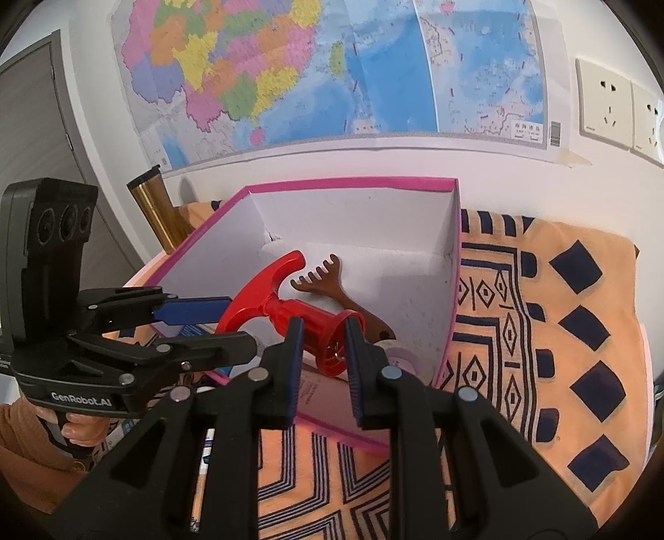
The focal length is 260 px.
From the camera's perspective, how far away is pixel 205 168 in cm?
49.7

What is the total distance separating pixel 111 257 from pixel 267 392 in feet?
5.166

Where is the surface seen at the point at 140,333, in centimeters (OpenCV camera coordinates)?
(-30.1, 12.1, 33.1)

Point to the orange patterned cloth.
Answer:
[539,312]

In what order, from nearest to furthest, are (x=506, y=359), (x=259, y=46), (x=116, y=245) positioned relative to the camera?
(x=506, y=359), (x=259, y=46), (x=116, y=245)

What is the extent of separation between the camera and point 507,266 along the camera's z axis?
244 millimetres

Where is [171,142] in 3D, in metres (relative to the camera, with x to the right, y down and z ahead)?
(-0.371, -0.290, 0.499)

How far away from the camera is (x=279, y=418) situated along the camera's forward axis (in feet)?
0.215

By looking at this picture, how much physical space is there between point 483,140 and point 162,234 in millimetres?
610

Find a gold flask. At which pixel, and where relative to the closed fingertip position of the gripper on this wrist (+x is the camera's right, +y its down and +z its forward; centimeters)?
(155, 216), offset (-36.5, -13.3, 33.7)

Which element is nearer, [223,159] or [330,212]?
[330,212]

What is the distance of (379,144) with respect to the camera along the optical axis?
289 millimetres

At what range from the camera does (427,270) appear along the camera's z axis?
0.285 meters

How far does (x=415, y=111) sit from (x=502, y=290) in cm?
22.7

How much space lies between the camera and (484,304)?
9.16 inches

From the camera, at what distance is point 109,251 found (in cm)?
108.6

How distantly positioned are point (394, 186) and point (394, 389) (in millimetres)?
232

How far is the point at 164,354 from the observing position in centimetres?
9.4

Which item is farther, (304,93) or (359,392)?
(304,93)
